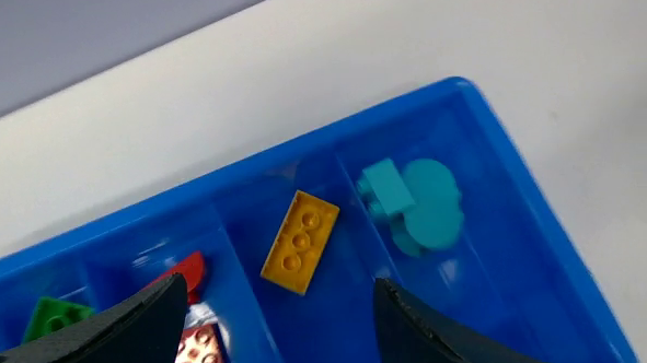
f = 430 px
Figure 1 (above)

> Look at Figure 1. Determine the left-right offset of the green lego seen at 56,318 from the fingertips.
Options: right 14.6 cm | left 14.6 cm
left 14.6 cm
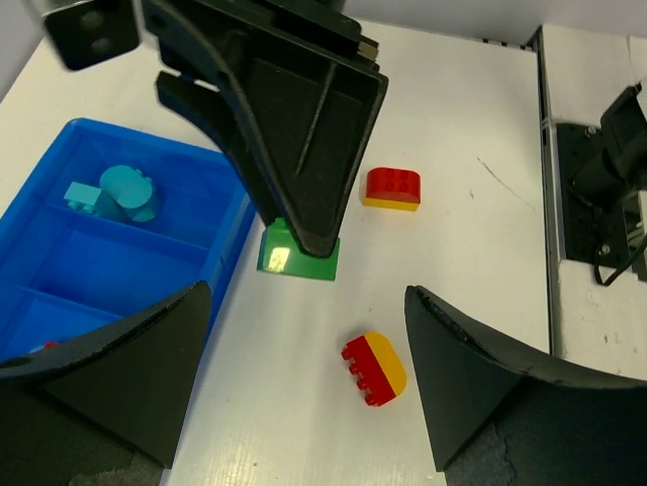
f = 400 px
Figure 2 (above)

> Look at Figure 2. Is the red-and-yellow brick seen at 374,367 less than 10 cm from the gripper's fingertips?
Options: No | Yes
No
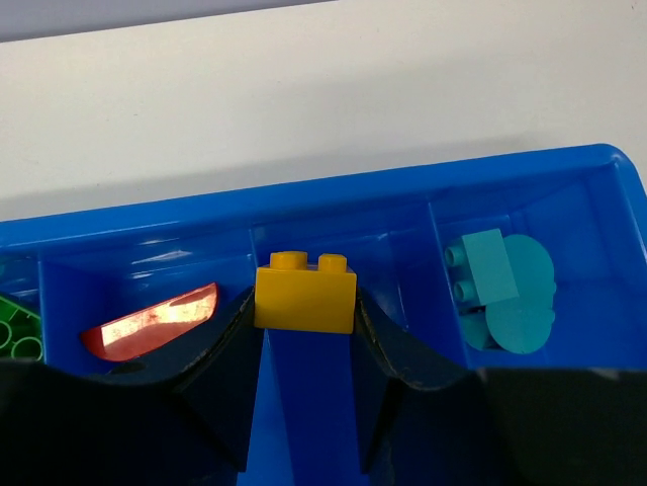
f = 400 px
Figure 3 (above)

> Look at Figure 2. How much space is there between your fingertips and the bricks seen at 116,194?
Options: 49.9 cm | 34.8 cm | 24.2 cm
34.8 cm
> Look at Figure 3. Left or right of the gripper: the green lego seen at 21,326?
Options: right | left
left
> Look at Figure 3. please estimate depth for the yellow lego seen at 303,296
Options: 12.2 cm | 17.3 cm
12.2 cm
